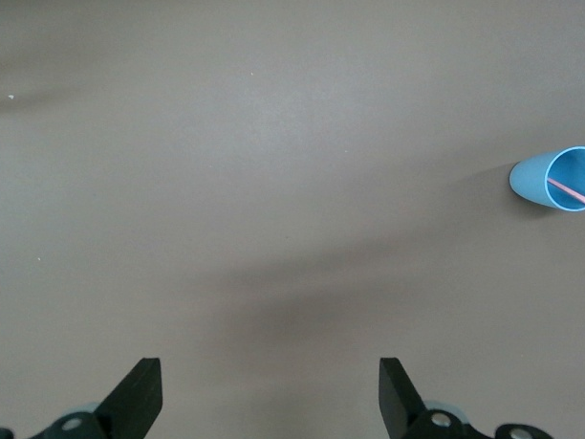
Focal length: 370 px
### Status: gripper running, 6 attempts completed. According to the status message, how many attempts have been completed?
The status message says 6 attempts have been completed.

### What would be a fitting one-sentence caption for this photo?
A blue cup with a pink stick inside sits near the edge of view, with two dark gripper fingers below.

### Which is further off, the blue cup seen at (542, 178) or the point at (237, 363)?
point at (237, 363)

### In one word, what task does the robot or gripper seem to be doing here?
Grasping

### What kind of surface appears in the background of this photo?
A plain, smooth greyish surface

